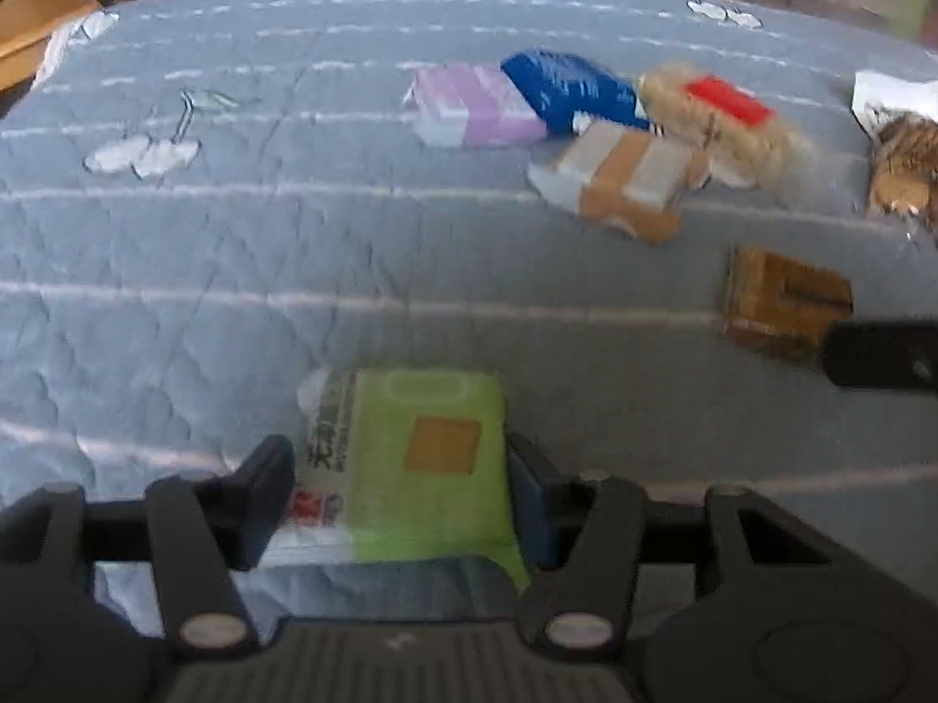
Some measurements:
### Looking at this image, is the pale purple packet at [469, 105] too wide for a gripper whose fingers open to 0.072 m?
1) No
2) Yes
1

### In camera terms, the target is the blue packet at [561, 86]: what left/right, up/down and forward/back move should the pale purple packet at [469, 105] make to get there?
1) left by 0.041 m, up by 0.010 m, back by 0.002 m
2) right by 0.041 m, up by 0.010 m, back by 0.002 m
2

